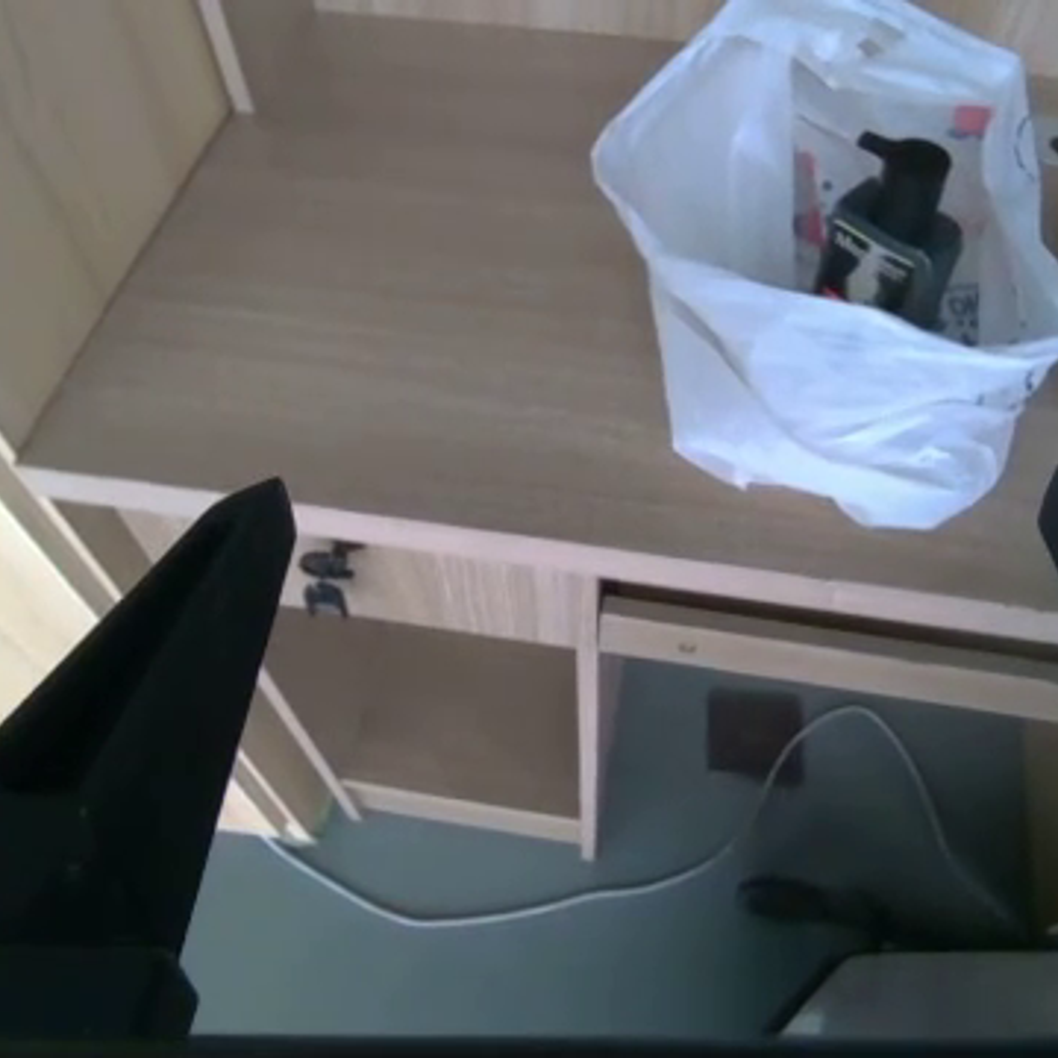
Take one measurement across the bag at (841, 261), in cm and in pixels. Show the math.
Physical span ≈ 22.1 cm
Edge pixels: (653, 314), (1041, 206)
Span in pixels = √((1041 - 653)² + (314 - 206)²) = 403 px
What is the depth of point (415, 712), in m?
1.051
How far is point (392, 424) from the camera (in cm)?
53.1
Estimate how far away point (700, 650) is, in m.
0.594
